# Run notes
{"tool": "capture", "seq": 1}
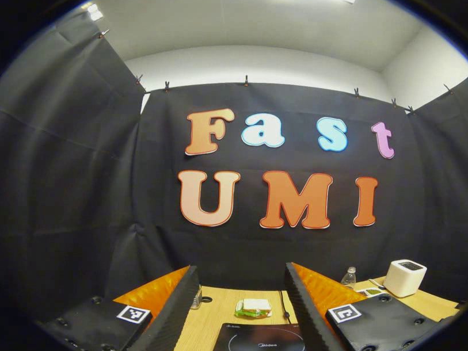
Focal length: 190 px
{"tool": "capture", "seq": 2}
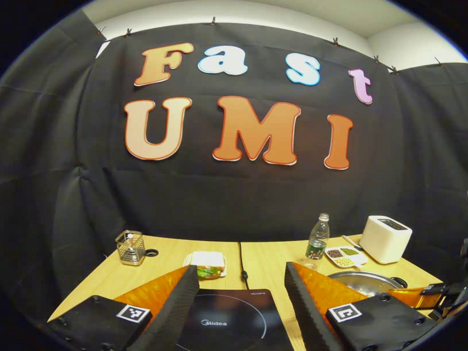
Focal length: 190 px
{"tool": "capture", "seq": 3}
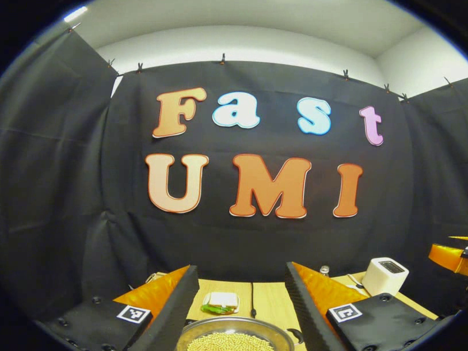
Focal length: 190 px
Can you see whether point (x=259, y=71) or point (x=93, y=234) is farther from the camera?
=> point (x=259, y=71)
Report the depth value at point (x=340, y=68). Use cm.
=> 89.9 cm
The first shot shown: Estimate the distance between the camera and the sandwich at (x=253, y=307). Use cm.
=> 50.7 cm
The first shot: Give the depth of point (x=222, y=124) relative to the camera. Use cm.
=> 103.7 cm
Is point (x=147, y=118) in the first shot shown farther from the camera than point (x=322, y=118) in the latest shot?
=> yes
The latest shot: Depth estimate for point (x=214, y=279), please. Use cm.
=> 81.9 cm
